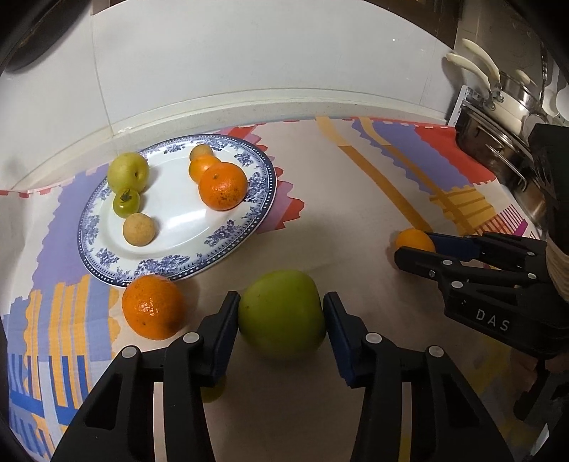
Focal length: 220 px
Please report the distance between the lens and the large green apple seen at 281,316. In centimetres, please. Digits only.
9.1
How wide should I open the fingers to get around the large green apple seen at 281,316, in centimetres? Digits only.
4.0
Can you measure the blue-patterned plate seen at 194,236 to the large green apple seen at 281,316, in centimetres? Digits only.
10.8
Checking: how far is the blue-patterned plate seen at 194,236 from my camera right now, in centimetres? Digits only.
16.5
